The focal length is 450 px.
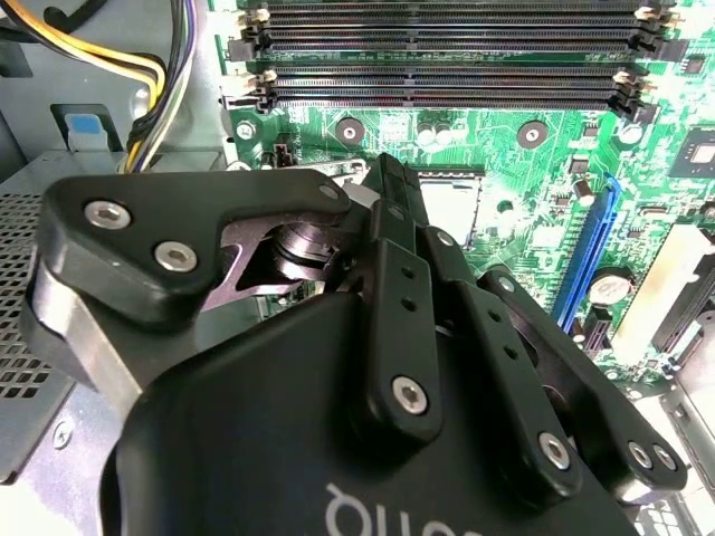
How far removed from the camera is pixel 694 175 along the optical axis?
0.187m

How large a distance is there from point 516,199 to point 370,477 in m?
0.167

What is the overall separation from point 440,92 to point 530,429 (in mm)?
132

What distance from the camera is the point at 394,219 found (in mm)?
128

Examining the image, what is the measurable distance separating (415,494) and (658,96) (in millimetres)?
160

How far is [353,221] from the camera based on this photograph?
127 mm

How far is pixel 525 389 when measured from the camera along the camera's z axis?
0.084m

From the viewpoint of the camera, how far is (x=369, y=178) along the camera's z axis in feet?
0.543

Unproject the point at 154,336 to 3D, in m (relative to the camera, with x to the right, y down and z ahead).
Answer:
(-0.033, 0.012, 0.073)

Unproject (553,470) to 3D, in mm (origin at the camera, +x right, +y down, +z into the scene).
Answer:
(31, 32, 68)

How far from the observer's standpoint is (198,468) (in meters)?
0.052

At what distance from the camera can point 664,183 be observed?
0.191m

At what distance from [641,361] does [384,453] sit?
26.2cm

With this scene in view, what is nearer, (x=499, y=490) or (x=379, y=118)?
(x=499, y=490)

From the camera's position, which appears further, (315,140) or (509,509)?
(315,140)

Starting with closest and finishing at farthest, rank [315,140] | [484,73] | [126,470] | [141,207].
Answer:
[126,470] → [141,207] → [484,73] → [315,140]

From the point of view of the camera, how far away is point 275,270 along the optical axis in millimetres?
118

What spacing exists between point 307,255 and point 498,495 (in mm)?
73

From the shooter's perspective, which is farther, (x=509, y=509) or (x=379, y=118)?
(x=379, y=118)

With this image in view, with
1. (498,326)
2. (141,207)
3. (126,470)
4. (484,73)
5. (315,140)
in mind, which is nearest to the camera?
(126,470)

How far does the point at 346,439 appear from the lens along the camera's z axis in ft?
0.213

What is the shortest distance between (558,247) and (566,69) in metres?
0.087

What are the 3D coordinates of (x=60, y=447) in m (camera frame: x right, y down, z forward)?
(-0.067, 0.041, 0.100)
